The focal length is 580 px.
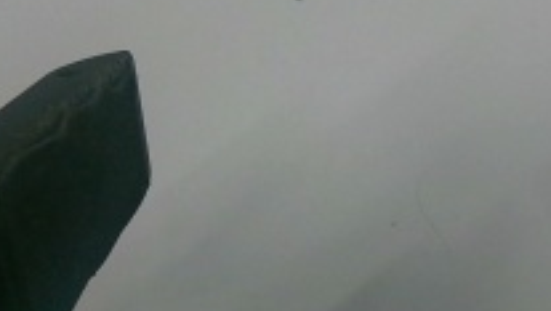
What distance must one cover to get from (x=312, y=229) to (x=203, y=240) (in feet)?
0.090

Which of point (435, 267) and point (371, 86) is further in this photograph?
point (371, 86)

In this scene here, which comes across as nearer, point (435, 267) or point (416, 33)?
point (435, 267)

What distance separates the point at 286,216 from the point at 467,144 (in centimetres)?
4.9

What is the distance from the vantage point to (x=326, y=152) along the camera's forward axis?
152mm

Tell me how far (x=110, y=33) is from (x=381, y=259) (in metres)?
0.119

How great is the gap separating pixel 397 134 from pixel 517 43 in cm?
4.4

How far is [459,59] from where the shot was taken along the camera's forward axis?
0.156 m

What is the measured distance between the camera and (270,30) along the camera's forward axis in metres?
0.179

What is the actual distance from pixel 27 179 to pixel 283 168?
87 mm

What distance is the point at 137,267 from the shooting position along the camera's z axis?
150 mm

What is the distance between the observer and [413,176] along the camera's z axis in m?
0.142

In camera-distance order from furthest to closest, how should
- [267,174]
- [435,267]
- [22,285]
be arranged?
[267,174], [435,267], [22,285]

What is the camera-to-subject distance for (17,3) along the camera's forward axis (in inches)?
8.56

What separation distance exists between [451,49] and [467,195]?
46 mm

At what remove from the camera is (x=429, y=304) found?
12.6cm

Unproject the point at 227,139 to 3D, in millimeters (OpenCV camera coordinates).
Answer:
(-12, -5, 162)

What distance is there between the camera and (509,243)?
0.127 meters

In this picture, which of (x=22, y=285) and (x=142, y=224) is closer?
(x=22, y=285)

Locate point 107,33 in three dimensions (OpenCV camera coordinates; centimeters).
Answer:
(-5.4, -4.1, 19.7)

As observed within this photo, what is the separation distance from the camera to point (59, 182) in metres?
0.077

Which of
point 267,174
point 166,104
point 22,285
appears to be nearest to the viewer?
point 22,285

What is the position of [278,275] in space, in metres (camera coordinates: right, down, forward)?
(0.001, 0.028, 0.139)
